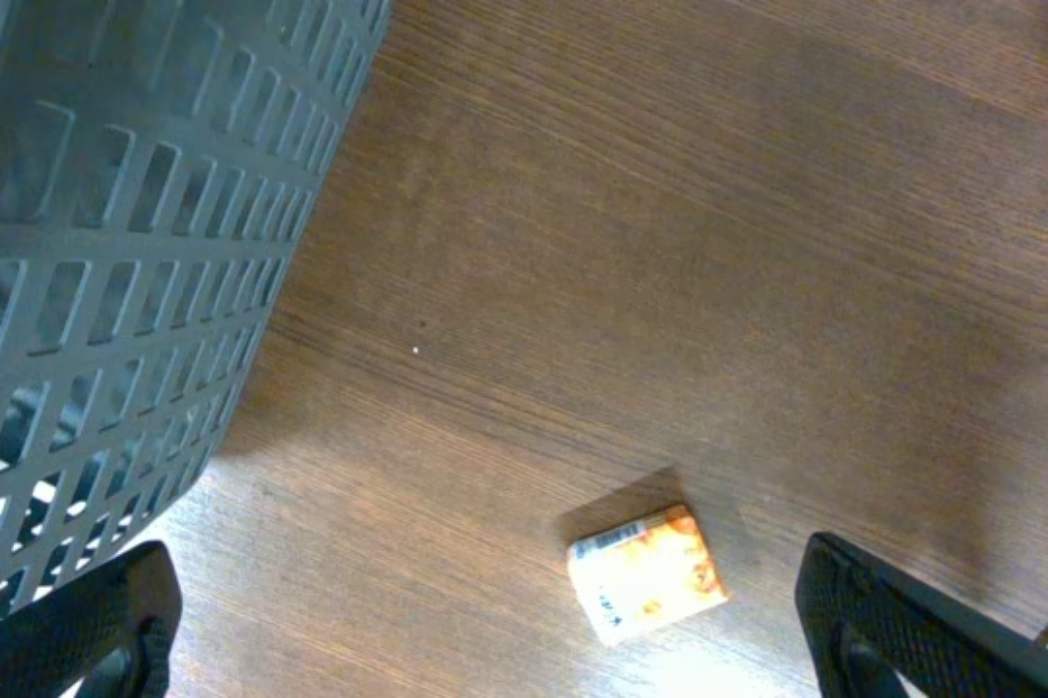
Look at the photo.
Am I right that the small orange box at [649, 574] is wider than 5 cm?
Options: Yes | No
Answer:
Yes
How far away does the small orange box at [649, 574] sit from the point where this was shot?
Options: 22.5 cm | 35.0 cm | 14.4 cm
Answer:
35.0 cm
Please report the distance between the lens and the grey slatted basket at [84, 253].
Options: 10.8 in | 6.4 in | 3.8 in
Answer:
6.4 in
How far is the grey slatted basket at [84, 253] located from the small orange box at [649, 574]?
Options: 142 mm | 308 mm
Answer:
308 mm
